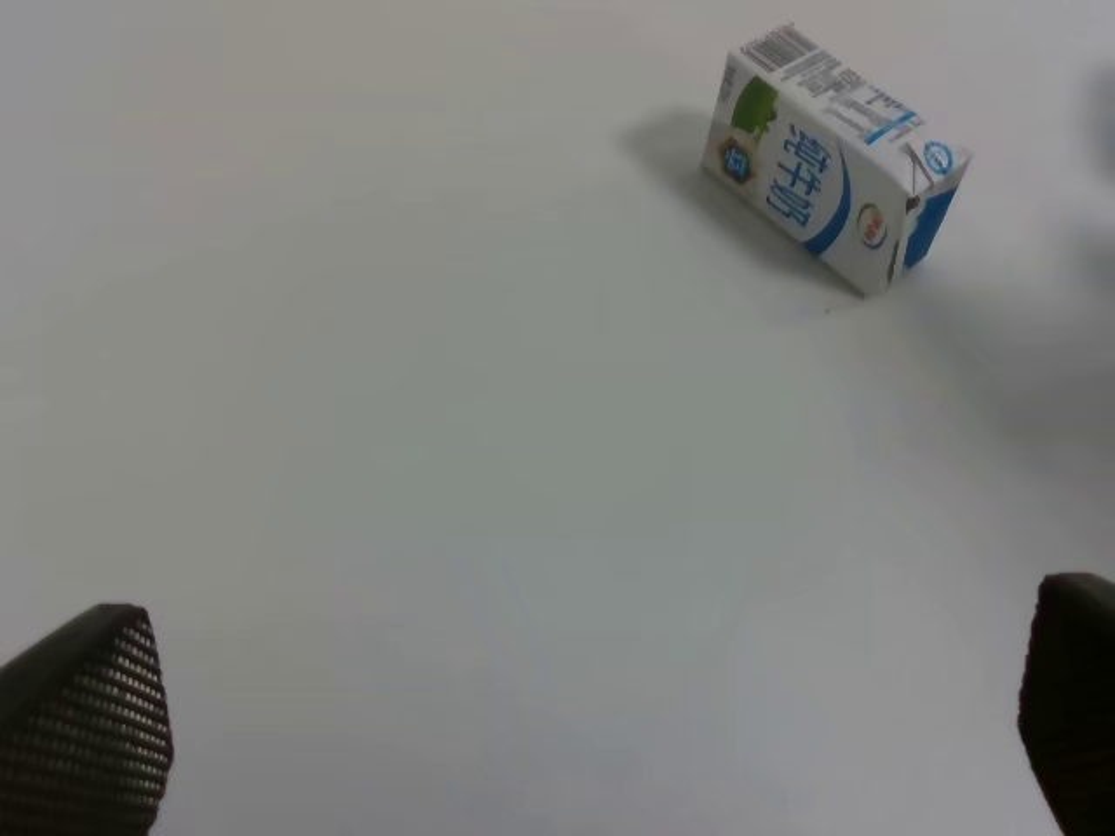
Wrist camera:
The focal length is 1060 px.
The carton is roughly 6.9 cm across.
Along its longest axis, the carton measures 11.0 cm.
